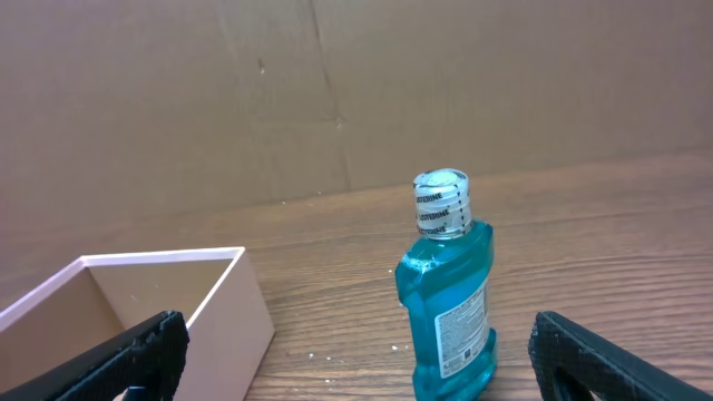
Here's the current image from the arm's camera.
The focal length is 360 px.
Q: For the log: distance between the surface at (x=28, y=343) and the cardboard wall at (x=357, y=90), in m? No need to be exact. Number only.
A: 0.48
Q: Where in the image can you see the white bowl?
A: no white bowl visible
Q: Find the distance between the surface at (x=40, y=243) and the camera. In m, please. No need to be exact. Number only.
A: 0.70
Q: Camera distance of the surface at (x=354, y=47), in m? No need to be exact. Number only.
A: 0.54
